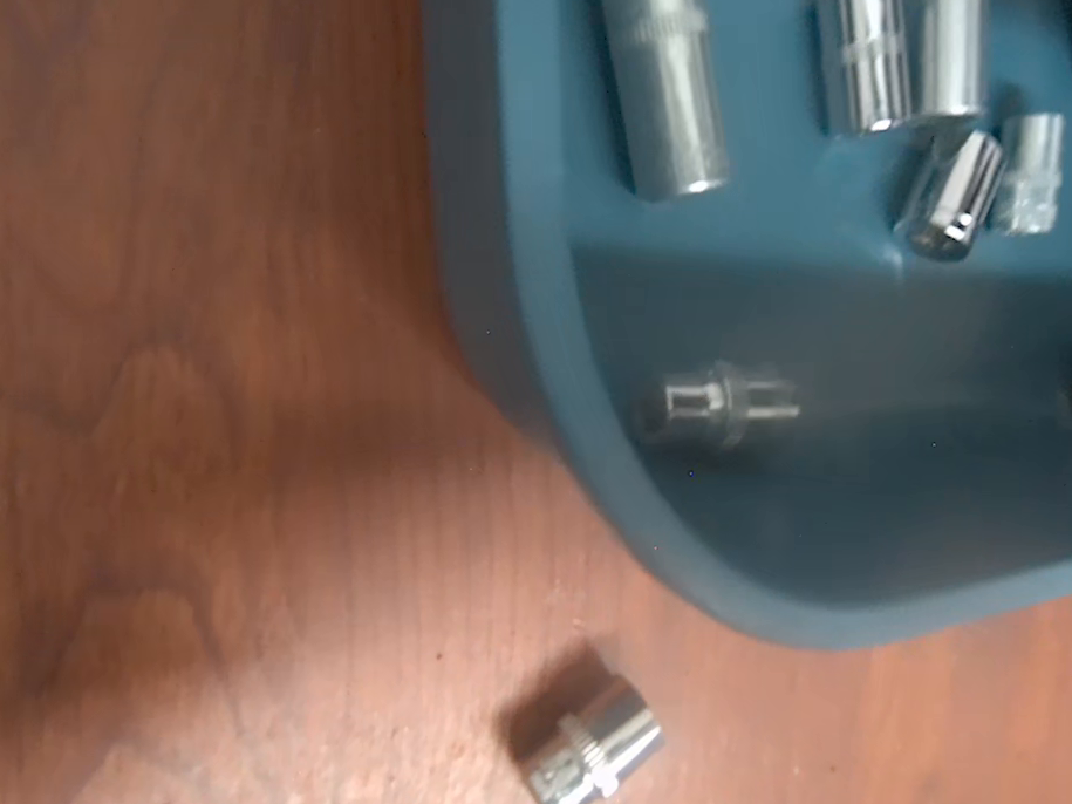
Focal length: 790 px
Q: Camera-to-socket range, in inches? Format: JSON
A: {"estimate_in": 6}
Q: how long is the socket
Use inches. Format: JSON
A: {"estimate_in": 1}
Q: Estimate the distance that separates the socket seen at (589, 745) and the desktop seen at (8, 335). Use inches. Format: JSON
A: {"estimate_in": 4}
